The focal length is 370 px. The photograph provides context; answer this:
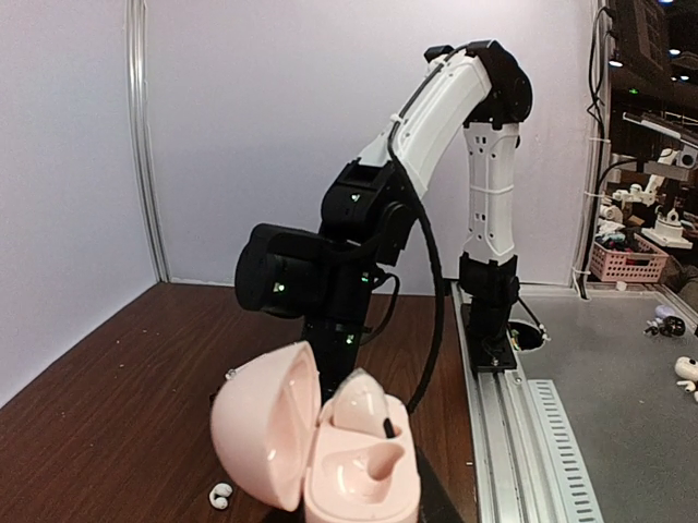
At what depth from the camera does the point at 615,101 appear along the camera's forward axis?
1.780ft

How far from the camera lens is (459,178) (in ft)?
2.289

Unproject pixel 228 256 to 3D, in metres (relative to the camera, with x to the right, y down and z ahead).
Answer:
(-0.313, -0.039, 0.846)

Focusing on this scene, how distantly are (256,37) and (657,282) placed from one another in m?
1.112

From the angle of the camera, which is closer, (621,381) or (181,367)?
(621,381)

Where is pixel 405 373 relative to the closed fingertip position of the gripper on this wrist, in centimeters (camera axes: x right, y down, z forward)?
(6.5, 9.0, 41.3)

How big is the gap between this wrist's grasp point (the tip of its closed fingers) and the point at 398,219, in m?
0.235

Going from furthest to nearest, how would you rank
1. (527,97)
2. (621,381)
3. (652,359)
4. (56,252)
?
(56,252) > (652,359) > (621,381) > (527,97)

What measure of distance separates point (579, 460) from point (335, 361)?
11.87 inches

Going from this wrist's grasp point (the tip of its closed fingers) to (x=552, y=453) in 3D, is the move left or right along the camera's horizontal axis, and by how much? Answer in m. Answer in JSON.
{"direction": "right", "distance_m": 0.219}

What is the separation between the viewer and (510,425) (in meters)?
0.393

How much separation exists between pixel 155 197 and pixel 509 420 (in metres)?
0.895

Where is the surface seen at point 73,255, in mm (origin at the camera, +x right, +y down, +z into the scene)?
(-574, -35, 586)

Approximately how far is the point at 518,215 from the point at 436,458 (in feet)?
1.726

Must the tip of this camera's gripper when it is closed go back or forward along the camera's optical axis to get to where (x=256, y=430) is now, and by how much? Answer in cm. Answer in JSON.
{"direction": "back", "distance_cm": 3.8}

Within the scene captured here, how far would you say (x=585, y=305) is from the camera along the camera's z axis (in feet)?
2.136

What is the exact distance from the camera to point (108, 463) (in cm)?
32.7

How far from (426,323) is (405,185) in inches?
14.60

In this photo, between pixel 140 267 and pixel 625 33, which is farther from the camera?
pixel 140 267

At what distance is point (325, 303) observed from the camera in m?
0.313

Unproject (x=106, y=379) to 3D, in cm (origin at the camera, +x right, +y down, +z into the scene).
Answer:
(-40.2, 17.0, 47.3)

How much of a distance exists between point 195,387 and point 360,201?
367mm

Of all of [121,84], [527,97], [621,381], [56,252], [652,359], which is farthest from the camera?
[121,84]

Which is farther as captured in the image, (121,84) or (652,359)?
(121,84)

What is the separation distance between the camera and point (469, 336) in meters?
0.567

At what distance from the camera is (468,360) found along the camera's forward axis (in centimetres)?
52.5

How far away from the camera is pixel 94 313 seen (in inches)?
25.29
